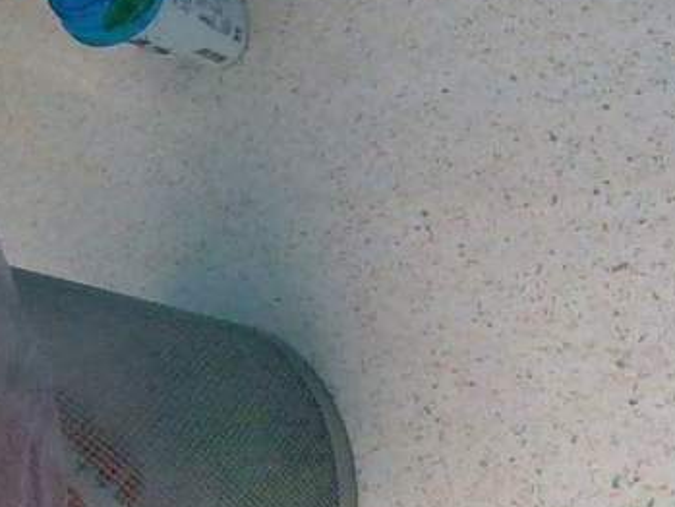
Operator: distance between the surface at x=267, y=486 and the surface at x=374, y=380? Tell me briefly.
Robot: That's roughly 0.093 meters.
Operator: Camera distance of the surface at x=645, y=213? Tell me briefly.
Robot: It's roughly 0.351 meters from the lens.
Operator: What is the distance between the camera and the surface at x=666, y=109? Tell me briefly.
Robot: Maybe 0.354 meters.
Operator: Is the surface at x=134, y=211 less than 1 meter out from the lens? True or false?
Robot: true
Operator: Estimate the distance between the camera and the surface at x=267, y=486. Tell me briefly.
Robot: Maybe 0.353 meters.
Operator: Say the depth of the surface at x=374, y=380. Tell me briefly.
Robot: About 0.419 meters.
